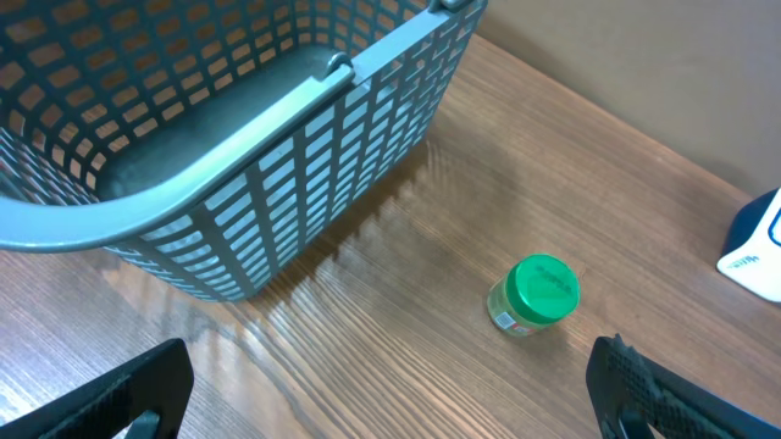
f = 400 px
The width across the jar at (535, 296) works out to 2.4 inches.
